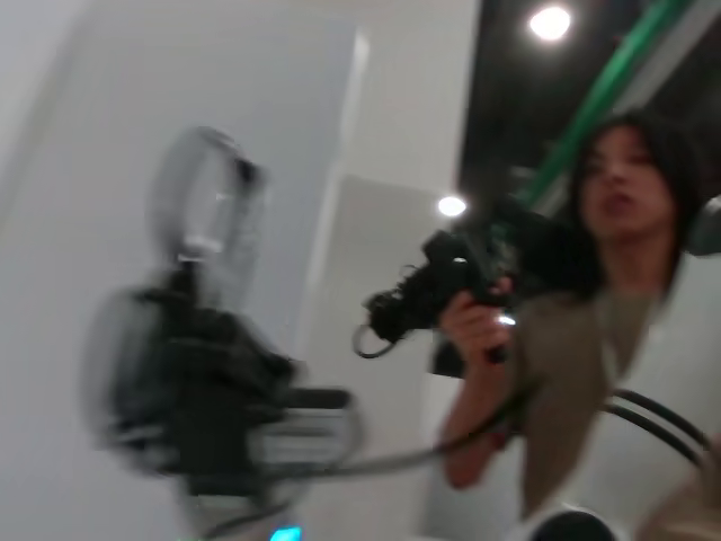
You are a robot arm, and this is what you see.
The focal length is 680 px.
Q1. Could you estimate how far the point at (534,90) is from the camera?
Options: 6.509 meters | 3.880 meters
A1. 3.880 meters

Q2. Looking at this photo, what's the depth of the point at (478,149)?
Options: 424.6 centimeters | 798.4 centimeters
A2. 424.6 centimeters

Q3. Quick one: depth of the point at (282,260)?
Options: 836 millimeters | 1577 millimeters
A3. 836 millimeters

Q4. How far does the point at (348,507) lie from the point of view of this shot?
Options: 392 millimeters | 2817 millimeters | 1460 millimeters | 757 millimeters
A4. 1460 millimeters

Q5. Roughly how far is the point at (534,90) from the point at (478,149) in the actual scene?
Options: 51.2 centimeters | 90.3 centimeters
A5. 51.2 centimeters

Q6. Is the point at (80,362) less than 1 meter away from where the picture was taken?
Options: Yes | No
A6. Yes

